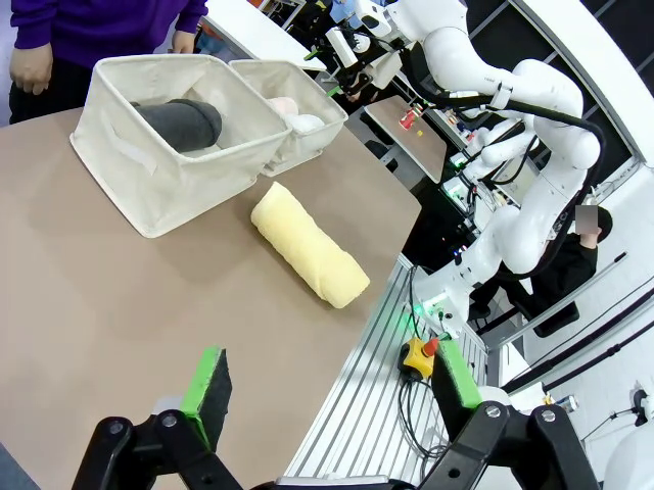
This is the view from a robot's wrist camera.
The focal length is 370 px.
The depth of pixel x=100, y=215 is 410 millimeters.
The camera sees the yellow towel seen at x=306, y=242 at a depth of 561 millimeters.
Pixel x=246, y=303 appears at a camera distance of 491 millimeters.
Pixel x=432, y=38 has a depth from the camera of 574 millimeters.
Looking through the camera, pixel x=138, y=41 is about 642 millimeters away.
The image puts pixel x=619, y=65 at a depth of 2740 millimeters.
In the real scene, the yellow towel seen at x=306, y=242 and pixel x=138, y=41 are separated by 588 millimeters, point to point.
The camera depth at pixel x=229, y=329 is 450 millimeters.
